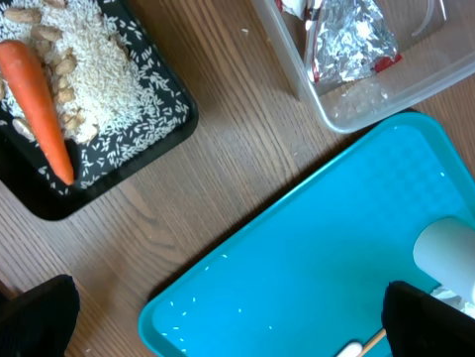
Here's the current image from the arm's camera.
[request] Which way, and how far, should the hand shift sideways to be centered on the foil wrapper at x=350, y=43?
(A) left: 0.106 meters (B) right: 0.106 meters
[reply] B
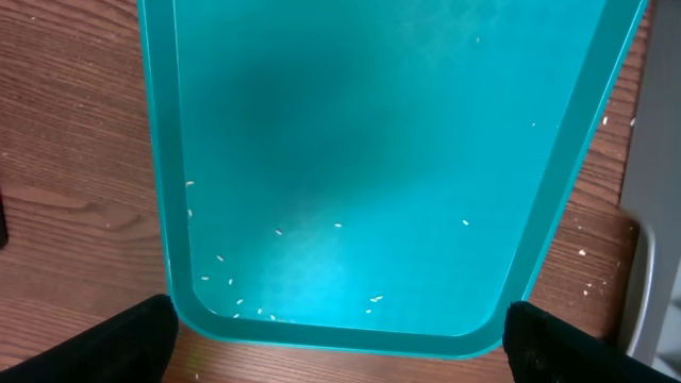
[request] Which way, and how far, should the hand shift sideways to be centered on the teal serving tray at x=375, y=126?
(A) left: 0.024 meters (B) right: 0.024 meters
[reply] B
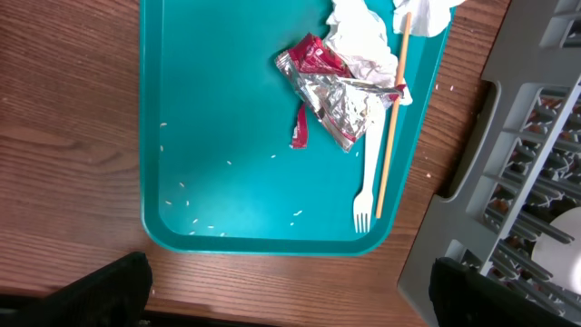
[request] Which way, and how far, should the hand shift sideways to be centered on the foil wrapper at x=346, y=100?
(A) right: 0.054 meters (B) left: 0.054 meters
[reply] A
